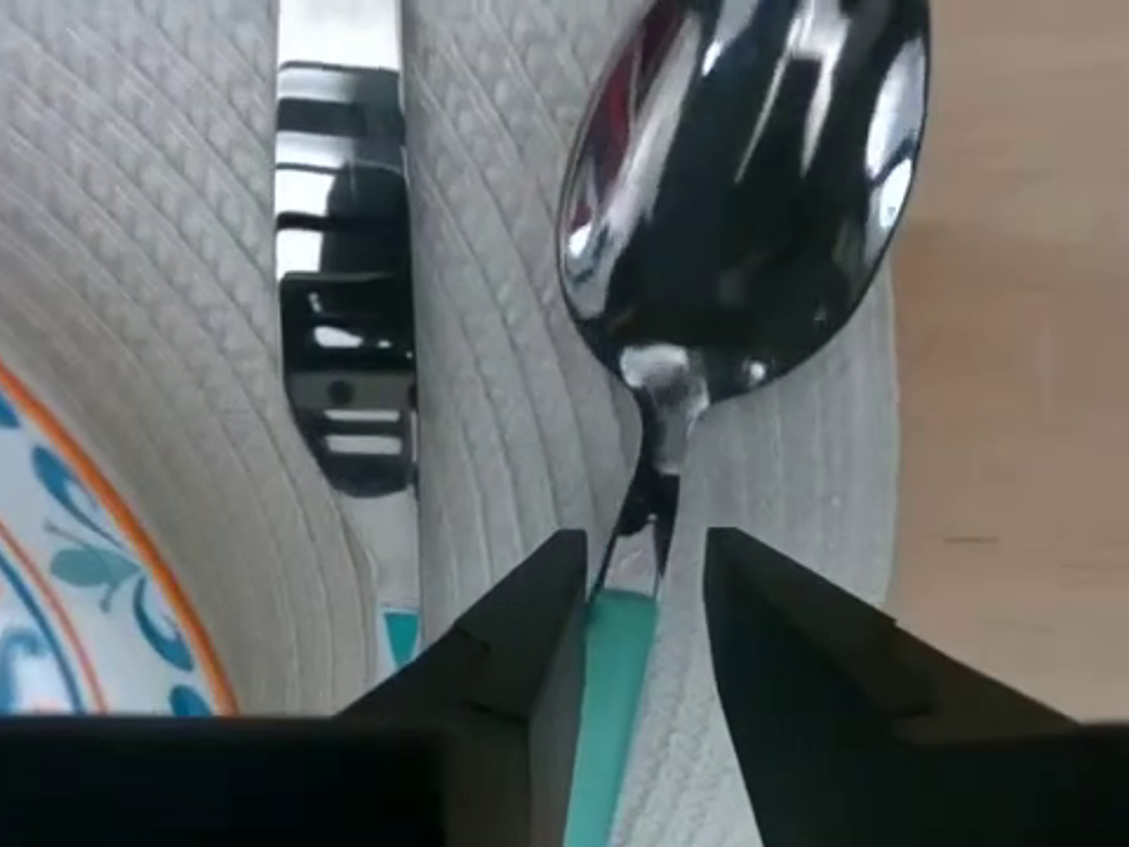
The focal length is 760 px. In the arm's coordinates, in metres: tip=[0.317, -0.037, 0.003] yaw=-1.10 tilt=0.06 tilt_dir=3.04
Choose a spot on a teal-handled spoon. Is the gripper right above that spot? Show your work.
Teal-handled spoon: pixel (742, 163)
Where the gripper would land: (643, 555)
Offset right in the image ~ 0.008 m
Offset up in the image ~ 0.055 m
Image right, in the arm's axes = (cos(yaw), sin(yaw)) = (cos(-1.10), sin(-1.10)) = (0.454, -0.891)
Image up, in the arm's axes = (-sin(yaw), cos(yaw)) = (0.891, 0.454)
Move = offset right * image right + offset up * image up = 0.008 * (0.454, -0.891) + 0.055 * (0.891, 0.454) = (0.053, 0.018) m
Goal = tip + move = (0.317, -0.037) + (0.053, 0.018) = (0.370, -0.019) m
Distance to move = sqrt(0.053**2 + 0.018**2) = 0.056 m
Lined up (within 0.02 m)? 0.056 >= 0.02, so no
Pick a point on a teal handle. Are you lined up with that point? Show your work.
Teal handle: pixel (615, 659)
Where the gripper would land: (643, 555)
Offset right in the image ~ -0.004 m
Offset up in the image ~ -0.016 m
Image right, in the arm's axes = (cos(yaw), sin(yaw)) = (cos(-1.10), sin(-1.10)) = (0.454, -0.891)
Image up, in the arm's axes = (-sin(yaw), cos(yaw)) = (0.891, 0.454)
Move = offset right * image right + offset up * image up = -0.004 * (0.454, -0.891) + (-0.016) * (0.891, 0.454) = (-0.016, -0.004) m
Goal = tip + move = (0.317, -0.037) + (-0.016, -0.004) = (0.301, -0.041) m
Distance to move = sqrt((-0.016)**2 + (-0.004)**2) = 0.016 m
Lined up (within 0.02 m)? 0.016 < 0.02, so yes
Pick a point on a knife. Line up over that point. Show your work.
Knife: pixel (337, 236)
Where the gripper would land: (643, 555)
Offset right in the image ~ -0.040 m
Offset up in the image ~ 0.045 m
Image right, in the arm's axes = (cos(yaw), sin(yaw)) = (cos(-1.10), sin(-1.10)) = (0.454, -0.891)
Image up, in the arm's axes = (-sin(yaw), cos(yaw)) = (0.891, 0.454)
Move = offset right * image right + offset up * image up = -0.040 * (0.454, -0.891) + 0.045 * (0.891, 0.454) = (0.022, 0.056) m
Goal = tip + move = (0.317, -0.037) + (0.022, 0.056) = (0.339, 0.019) m
Distance to move = sqrt(0.022**2 + 0.056**2) = 0.060 m
Lined up before moving (within 0.02 m)? 0.060 >= 0.02, so no
